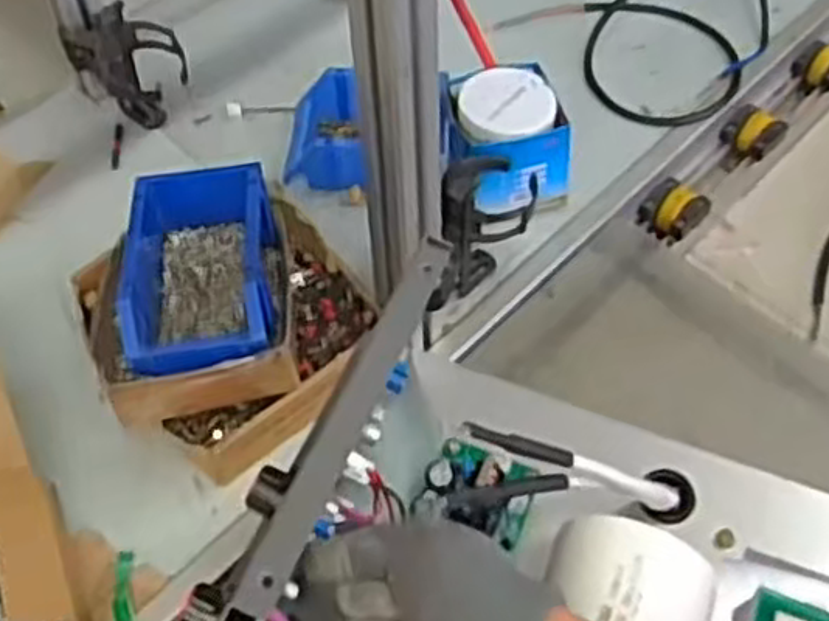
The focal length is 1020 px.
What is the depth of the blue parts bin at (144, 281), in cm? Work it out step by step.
Opposite edges: (196, 170), (196, 371)
Real size ≈ 15.4 cm
Apparent size = 371 − 170 = 201 px
Distance = focal length × real size / apparent size = 1020 × 15.4 / 201 = 78.1 cm
